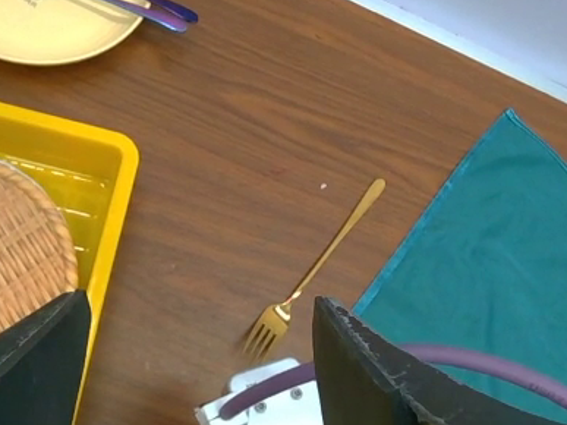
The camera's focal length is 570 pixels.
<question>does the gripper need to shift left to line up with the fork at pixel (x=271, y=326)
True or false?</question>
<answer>False</answer>
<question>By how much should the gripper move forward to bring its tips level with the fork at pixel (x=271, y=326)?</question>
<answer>158 mm</answer>
